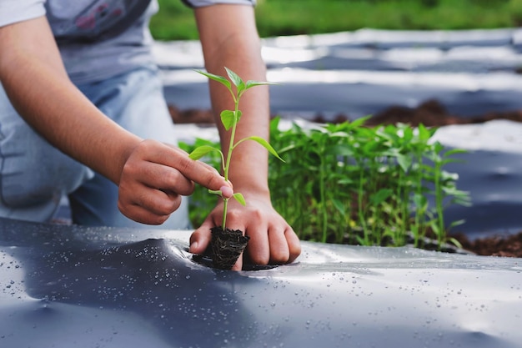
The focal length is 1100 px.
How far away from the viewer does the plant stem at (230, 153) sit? 40.2 inches
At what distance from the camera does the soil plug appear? 39.7 inches
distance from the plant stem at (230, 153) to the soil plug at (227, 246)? 3.4 inches
